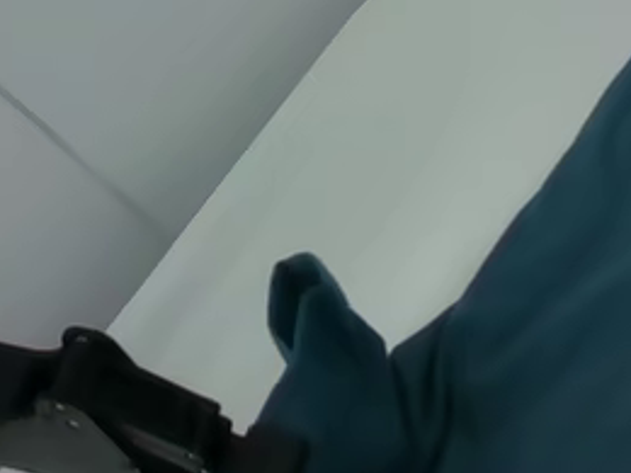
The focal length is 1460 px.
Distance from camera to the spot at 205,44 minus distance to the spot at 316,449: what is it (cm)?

By about 44.3 cm.

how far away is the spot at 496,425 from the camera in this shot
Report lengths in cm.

The depth is 50.1 cm.

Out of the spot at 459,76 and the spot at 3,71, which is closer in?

The spot at 459,76, by the look of it.

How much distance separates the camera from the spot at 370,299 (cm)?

66.0 cm.

